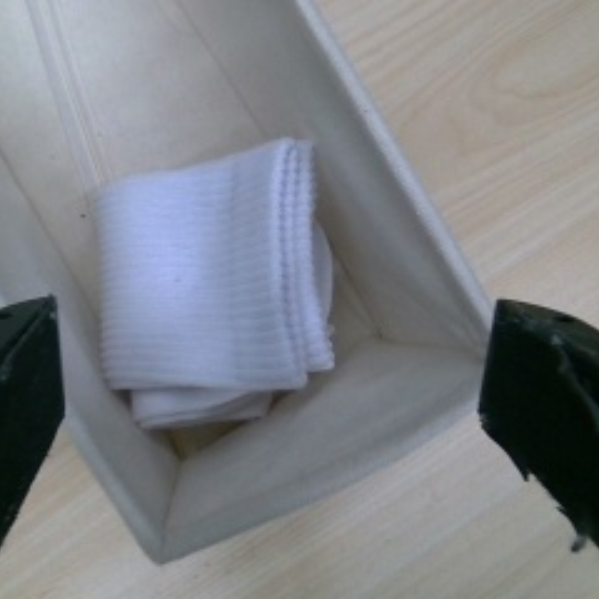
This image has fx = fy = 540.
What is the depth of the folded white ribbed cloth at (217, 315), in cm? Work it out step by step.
Real span ≈ 8.5 cm
Edges: (200, 165), (229, 418)
Span in pixels = √((229 - 200)² + (418 - 165)²) = 255 px
Depth = focal length × real span / span in pixels = 540 × 8.5 / 255 = 18.0 cm
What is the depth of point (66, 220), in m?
0.23
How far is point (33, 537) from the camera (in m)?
0.22
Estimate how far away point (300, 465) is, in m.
0.14
